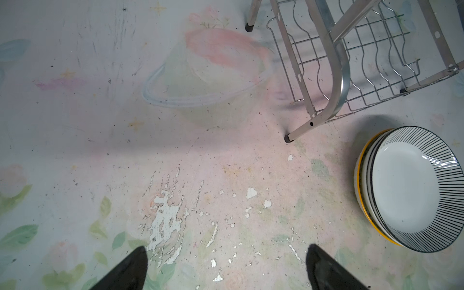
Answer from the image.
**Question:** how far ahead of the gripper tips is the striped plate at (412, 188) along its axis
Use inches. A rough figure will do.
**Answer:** 8 in along the approach axis.

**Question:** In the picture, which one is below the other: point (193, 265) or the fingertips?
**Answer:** Point (193, 265) appears below the fingertips in the picture.

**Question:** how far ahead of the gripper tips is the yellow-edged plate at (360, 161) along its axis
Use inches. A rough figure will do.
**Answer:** 8 in along the approach axis.

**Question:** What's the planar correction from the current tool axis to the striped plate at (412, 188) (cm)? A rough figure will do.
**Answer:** Aligning the claw with the striped plate at (412, 188) in gripper coordinates takes 37 cm to the right and 12 cm down.

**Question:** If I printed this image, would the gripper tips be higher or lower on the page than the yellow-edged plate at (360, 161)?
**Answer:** The gripper tips are lower in the image.

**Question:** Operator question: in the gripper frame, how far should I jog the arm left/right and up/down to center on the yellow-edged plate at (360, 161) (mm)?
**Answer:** The gripper should go 242 mm to the right and 54 mm down.

